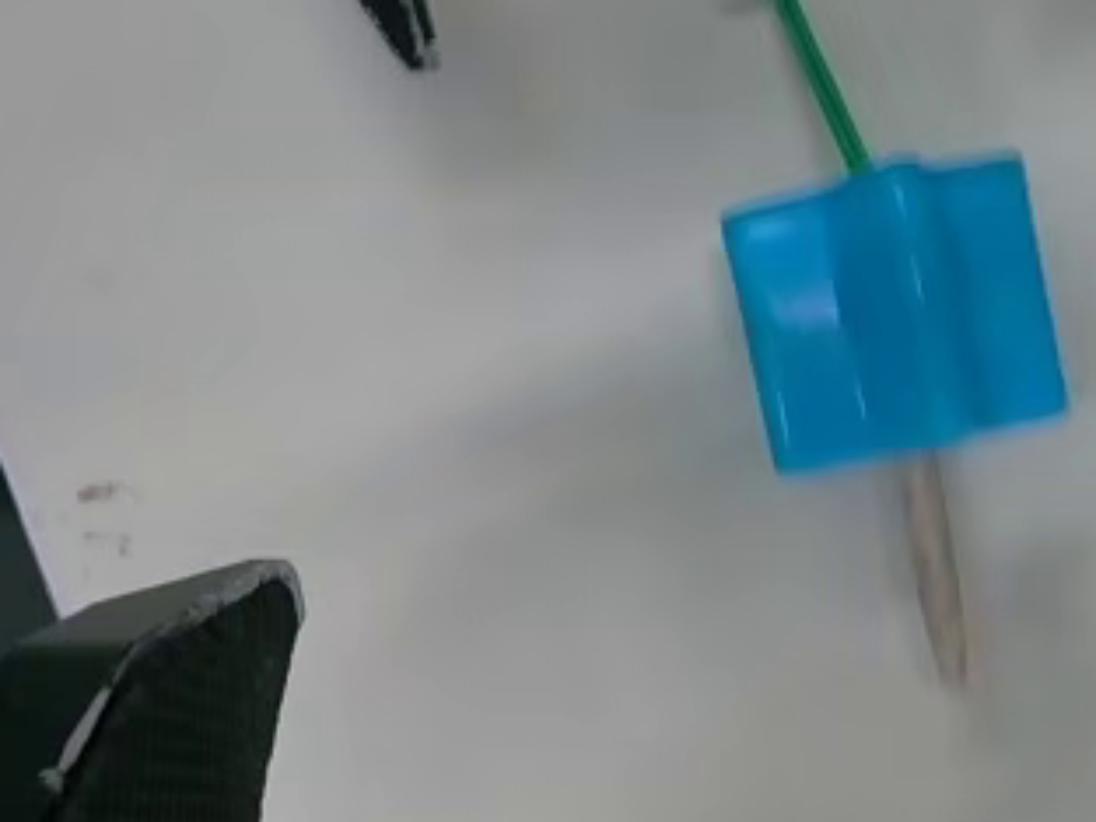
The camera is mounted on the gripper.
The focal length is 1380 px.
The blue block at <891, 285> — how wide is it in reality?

about 1.2 inches

